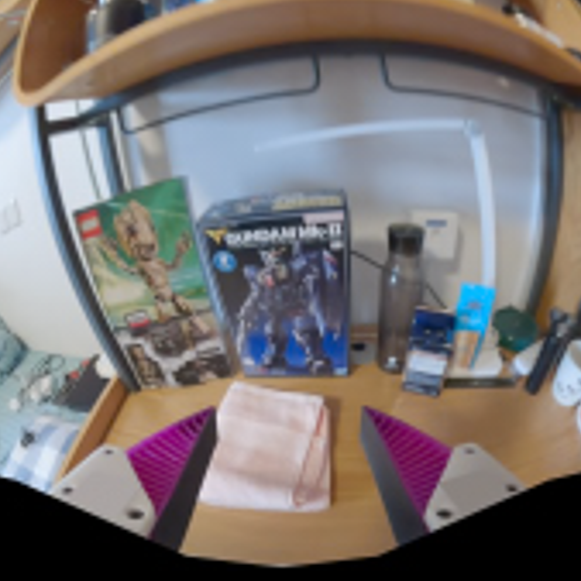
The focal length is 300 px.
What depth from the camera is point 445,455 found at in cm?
9.3

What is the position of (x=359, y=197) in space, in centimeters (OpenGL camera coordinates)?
(12.5, 16.8, -51.8)

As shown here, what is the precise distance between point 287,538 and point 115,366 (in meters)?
0.430

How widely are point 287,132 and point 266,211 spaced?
207 millimetres

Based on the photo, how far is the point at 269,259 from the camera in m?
0.396

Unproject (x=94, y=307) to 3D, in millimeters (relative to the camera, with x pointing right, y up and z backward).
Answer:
(-333, -28, -434)

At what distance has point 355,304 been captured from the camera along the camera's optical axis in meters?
0.631

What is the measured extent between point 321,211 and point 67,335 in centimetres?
97.7

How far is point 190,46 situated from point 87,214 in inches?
11.58

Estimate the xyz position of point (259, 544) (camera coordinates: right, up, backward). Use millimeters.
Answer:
(-36, -319, -272)

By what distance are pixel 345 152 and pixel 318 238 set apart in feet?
0.701

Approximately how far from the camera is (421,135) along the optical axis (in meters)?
0.442

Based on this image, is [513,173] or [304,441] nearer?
[304,441]

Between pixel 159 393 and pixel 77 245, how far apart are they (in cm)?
31.9

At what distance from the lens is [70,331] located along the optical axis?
2.671 ft

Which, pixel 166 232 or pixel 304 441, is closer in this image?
pixel 304 441

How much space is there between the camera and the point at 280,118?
46.0cm

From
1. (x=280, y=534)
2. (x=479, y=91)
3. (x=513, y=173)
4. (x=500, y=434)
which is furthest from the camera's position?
(x=513, y=173)

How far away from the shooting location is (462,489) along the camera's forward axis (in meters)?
0.067

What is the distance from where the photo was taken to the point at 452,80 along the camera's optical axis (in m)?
0.367

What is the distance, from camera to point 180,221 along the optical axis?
1.368 feet

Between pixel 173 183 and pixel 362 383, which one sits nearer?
pixel 173 183

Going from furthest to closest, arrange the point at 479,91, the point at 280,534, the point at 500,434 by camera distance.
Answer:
the point at 479,91
the point at 500,434
the point at 280,534
